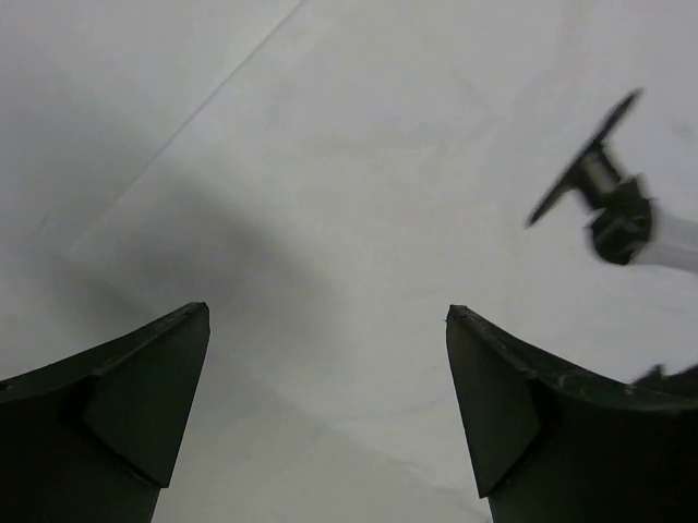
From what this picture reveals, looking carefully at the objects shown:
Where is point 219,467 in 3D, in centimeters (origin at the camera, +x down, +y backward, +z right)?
(14.4, -30.2, -8.6)

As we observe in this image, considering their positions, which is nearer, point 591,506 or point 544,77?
point 591,506

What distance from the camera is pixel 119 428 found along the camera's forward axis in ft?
0.301

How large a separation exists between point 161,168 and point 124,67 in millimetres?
57

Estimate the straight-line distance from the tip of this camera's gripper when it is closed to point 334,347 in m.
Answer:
0.156

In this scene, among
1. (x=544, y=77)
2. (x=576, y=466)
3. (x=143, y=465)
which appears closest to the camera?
(x=576, y=466)

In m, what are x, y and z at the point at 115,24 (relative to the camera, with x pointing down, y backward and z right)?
(-0.130, -0.228, -0.122)

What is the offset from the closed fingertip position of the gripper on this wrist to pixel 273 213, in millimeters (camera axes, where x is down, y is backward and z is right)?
(-50, -120, -37)

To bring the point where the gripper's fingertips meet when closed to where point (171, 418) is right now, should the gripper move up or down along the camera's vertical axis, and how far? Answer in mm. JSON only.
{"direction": "down", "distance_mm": 26}

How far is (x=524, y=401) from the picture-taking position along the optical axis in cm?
8.5

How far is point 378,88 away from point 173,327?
20.8cm

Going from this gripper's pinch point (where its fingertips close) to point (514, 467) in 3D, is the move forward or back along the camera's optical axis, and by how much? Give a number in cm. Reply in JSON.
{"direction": "back", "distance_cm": 5.9}

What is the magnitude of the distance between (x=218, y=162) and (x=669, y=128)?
333 millimetres

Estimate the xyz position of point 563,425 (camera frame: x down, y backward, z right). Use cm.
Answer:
(2.6, -7.0, 3.7)

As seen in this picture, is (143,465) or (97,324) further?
(97,324)

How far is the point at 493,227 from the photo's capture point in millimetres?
307

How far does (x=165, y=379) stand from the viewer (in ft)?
0.377

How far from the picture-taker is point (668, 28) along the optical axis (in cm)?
30.4

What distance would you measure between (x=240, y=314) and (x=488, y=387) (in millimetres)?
201

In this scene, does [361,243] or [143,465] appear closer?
[143,465]

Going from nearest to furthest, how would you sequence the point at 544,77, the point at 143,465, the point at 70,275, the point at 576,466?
the point at 576,466 < the point at 143,465 < the point at 70,275 < the point at 544,77

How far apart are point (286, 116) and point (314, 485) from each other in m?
0.266

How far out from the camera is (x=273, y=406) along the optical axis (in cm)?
30.0

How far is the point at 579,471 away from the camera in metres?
0.065

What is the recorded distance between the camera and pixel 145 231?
25.5 centimetres

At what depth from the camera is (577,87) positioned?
29.8cm

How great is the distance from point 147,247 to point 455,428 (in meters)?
0.264
